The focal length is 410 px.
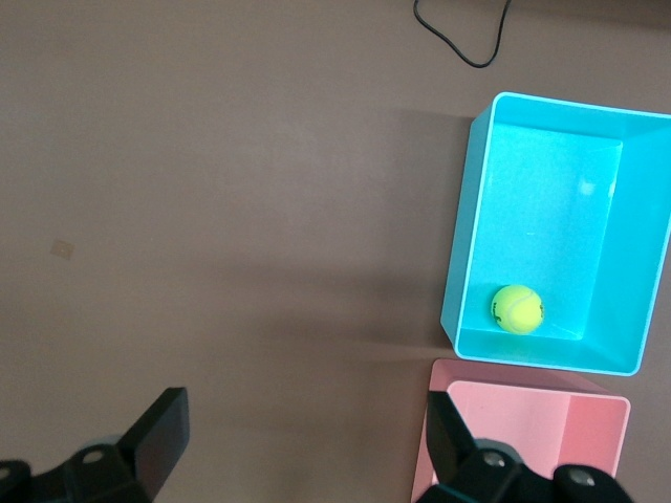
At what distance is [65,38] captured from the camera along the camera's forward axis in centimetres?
54.2

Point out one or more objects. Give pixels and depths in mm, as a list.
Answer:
- pink bin (524, 418): 619 mm
- tennis ball (517, 309): 551 mm
- blue bin (468, 231): 517 mm

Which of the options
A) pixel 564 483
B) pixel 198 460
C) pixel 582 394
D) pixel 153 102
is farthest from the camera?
pixel 198 460

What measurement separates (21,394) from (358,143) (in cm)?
61.6

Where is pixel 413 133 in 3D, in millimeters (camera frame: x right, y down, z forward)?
(106, -168, 570)

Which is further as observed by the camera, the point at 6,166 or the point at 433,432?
the point at 6,166

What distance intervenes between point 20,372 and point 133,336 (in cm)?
17.7

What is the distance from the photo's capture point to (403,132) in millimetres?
569

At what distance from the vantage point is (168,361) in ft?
1.951

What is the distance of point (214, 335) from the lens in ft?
1.944

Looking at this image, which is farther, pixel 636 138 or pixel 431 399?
pixel 636 138

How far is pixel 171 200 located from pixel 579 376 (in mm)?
650

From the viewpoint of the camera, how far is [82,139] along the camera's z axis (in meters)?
0.557

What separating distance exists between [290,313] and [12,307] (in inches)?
15.85

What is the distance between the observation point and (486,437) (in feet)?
2.036

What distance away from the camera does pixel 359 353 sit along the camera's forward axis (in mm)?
602

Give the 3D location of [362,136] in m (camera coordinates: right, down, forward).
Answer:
(0.034, -0.163, 0.568)

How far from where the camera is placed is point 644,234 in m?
0.529
